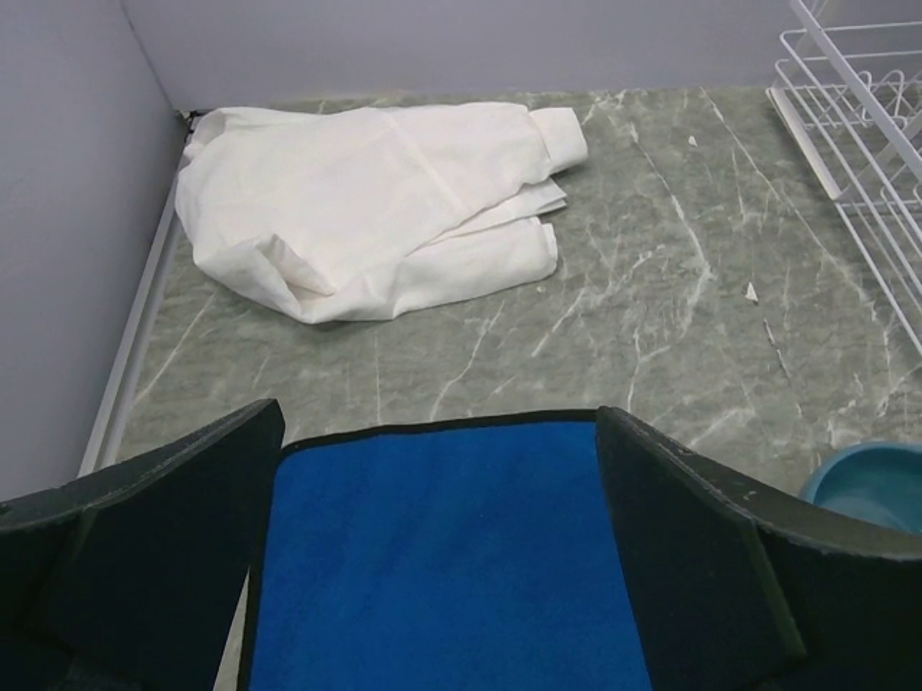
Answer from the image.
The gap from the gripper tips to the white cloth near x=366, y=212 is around 386 mm.
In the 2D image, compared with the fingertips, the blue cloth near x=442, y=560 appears lower.
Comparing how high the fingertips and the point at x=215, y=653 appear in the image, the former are higher.
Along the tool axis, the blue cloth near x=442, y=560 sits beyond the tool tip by 43 mm.
